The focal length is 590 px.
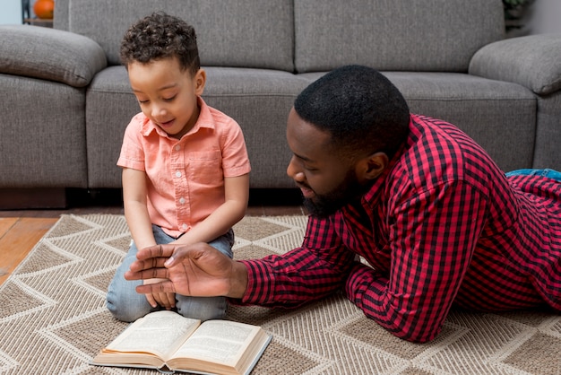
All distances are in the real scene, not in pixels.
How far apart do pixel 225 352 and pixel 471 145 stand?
1.82ft

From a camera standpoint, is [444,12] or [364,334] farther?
[444,12]

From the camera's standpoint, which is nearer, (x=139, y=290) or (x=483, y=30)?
(x=139, y=290)

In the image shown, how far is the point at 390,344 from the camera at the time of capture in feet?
3.75

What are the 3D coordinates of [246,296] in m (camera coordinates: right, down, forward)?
(-0.07, 0.22, 1.20)

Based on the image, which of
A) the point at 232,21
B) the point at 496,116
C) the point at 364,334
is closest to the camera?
the point at 364,334

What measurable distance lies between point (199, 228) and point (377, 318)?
16.2 inches

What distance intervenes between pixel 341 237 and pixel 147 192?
452 millimetres

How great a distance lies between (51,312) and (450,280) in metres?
0.81

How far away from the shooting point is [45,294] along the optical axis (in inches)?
52.0

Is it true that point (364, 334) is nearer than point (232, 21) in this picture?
Yes

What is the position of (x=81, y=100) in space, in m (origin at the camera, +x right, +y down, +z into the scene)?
(-0.64, -0.28, 1.92)

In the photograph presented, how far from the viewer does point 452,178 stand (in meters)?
0.98

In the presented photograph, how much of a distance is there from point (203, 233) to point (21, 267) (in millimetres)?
529

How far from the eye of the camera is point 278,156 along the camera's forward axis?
6.61ft

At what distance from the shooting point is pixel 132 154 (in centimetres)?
129

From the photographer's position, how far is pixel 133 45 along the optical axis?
3.86 feet

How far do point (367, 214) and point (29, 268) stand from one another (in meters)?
0.86

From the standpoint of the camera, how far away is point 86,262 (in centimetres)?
152

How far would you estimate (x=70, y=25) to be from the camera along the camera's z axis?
238 cm

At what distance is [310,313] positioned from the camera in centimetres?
127

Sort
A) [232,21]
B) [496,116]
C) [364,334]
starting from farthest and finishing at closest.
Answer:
[232,21] → [496,116] → [364,334]

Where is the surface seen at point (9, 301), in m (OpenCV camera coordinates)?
(-0.58, 0.25, 1.28)
